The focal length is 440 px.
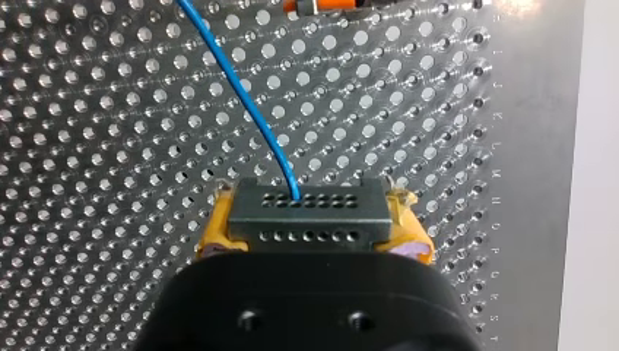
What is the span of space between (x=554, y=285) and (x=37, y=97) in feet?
1.32

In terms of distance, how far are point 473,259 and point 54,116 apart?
1.063 feet

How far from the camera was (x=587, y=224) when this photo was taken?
316 millimetres

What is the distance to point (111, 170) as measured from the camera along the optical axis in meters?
0.33

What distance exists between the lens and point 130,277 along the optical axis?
364mm

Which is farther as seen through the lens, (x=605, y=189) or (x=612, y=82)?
(x=605, y=189)

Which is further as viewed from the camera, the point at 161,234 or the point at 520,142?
the point at 161,234

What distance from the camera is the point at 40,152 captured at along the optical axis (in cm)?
33.0

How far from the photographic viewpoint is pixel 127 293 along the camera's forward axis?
370 mm

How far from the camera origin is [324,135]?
303 millimetres

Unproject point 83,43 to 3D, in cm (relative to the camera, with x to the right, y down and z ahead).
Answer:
(-15.1, -9.2, 29.5)

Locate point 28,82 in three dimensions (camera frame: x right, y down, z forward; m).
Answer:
(-0.198, -0.069, 0.310)

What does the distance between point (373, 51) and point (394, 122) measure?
0.159 feet

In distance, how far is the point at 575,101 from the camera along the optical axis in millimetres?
279

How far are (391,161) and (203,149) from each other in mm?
136

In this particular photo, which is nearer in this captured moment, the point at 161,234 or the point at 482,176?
the point at 482,176

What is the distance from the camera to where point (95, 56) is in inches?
11.73
